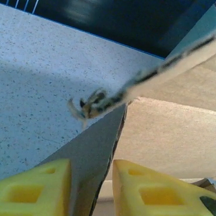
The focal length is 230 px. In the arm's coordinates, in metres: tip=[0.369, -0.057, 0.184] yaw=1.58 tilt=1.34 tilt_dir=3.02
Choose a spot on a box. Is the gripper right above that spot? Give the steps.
Box: at (97, 147)
Where the gripper would land: (92, 172)
Offset right in the image: about -0.002 m
Offset up in the image: about 0.006 m
Image right, in the arm's axes = (cos(yaw), sin(yaw)) = (cos(1.58), sin(1.58)) = (-0.009, 1.000)
Image up, in the arm's axes = (-sin(yaw), cos(yaw)) = (-1.000, -0.009)
Move = offset right * image right + offset up * image up = -0.002 * (-0.009, 1.000) + 0.006 * (-1.000, -0.009) = (-0.006, -0.002) m
Target = tip + move = (0.369, -0.057) + (-0.006, -0.002) = (0.363, -0.059) m
Length of the move = sqrt((-0.006)^2 + (-0.002)^2) = 0.006 m
Lined up (within 0.02 m)? 0.006 < 0.02, so yes
